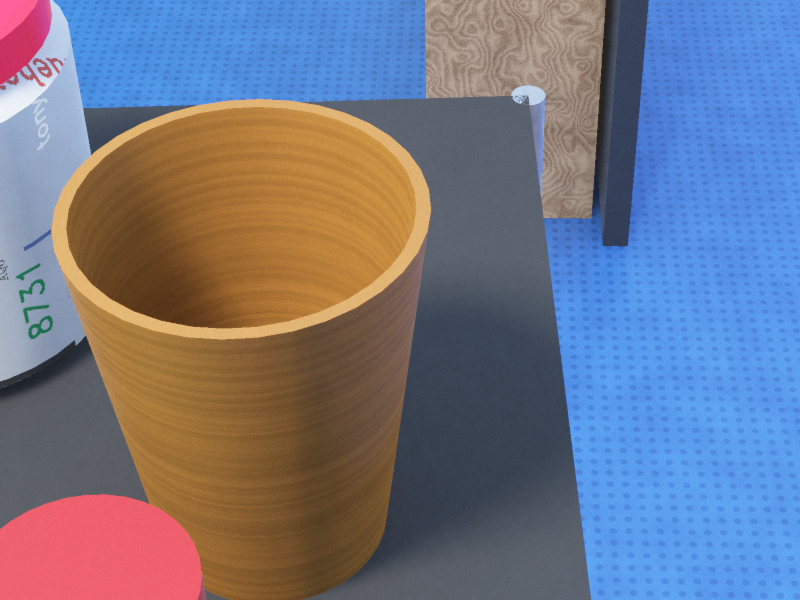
* **the cup at (x=266, y=399) depth (from camera):** 0.35 m.
* **closer to viewer the point at (x=385, y=104) vs the point at (x=337, y=22):** The point at (x=385, y=104).
* **less depth (the point at (x=697, y=455) vs the point at (x=361, y=24)):** The point at (x=697, y=455).
